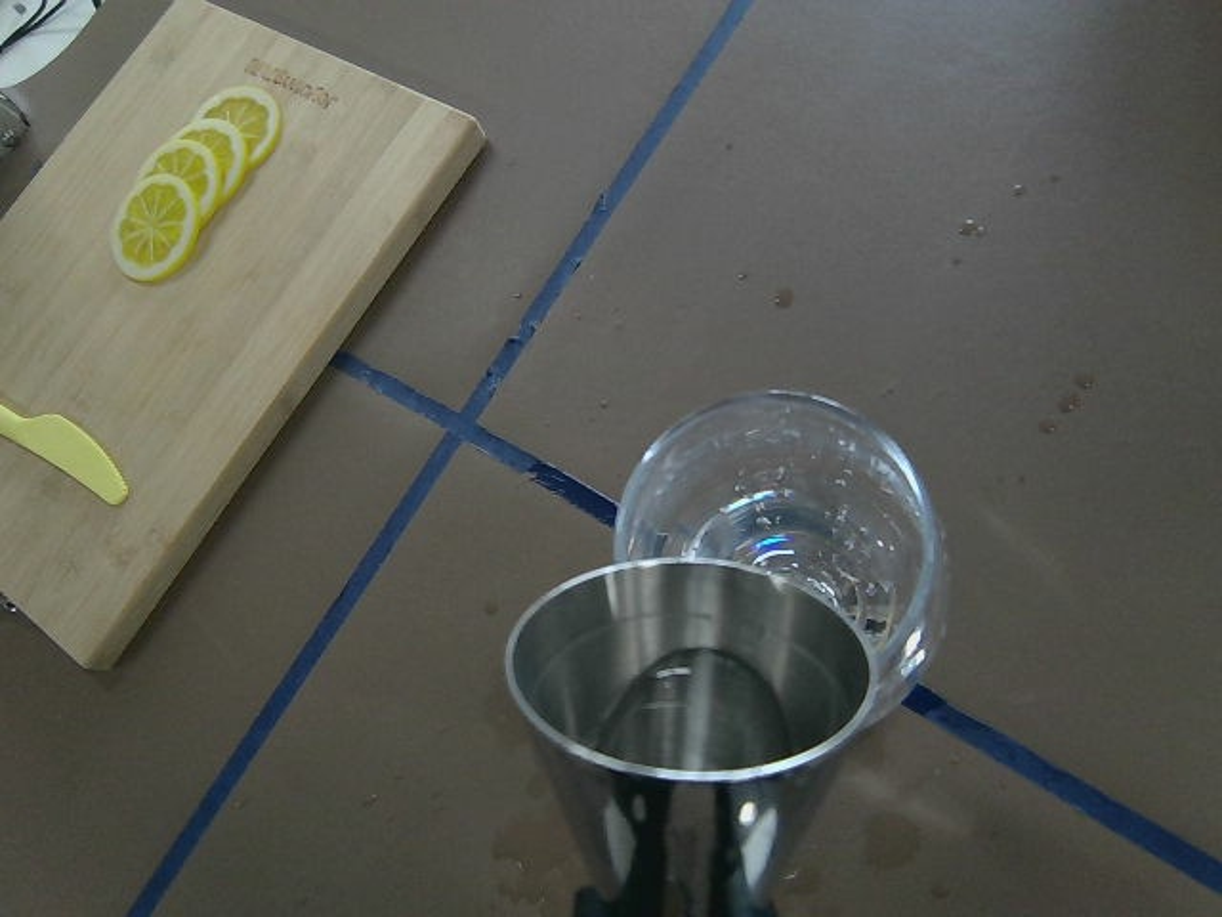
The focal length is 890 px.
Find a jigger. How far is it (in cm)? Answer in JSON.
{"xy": [690, 692], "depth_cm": 19.2}
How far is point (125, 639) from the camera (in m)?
0.424
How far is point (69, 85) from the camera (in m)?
0.556
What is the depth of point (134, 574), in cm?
42.2
